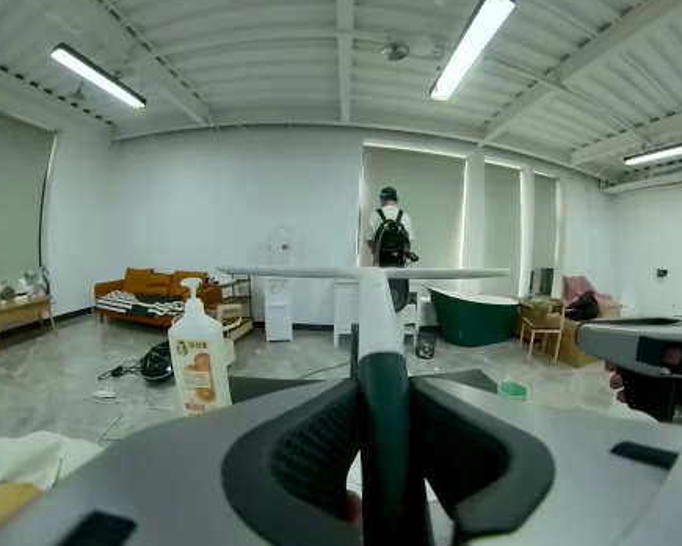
The z-distance from the camera to point (430, 314) is 3.22 m.
The z-distance from the camera to point (461, 181) is 3.29 m.
The z-distance from the camera to point (453, 243) is 3.38 m.
The z-distance from the camera to point (461, 369) is 2.20 m.
The z-distance from the camera to point (486, 286) is 3.44 m.
